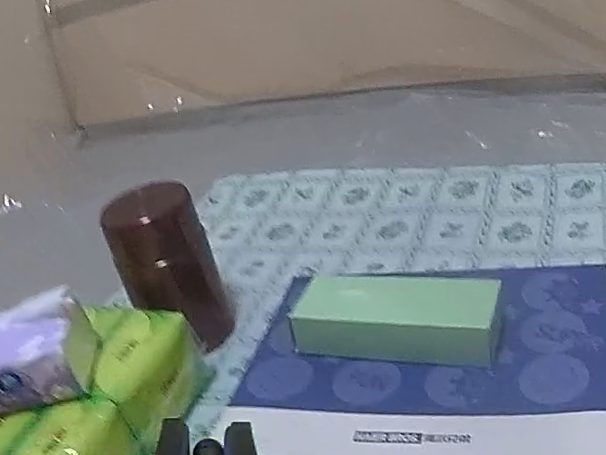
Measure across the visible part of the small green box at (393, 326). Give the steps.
Actual size: about 7.8 cm
Opposite edges: (392, 361), (396, 276)
Apparent size = sqrt((396 - 392)^2 + (361 - 276)^2) = 85 px
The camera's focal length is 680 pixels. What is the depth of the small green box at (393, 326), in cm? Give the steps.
Depth = focal length * actual size / apparent size = 680 * 7.8 / 85 = 62.4 cm
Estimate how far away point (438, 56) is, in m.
1.22
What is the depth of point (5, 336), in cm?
62.0
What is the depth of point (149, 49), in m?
1.57
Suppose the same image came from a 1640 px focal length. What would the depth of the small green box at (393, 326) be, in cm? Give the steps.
Depth = focal length * actual size / apparent size = 1640 * 7.8 / 85 = 150.5 cm
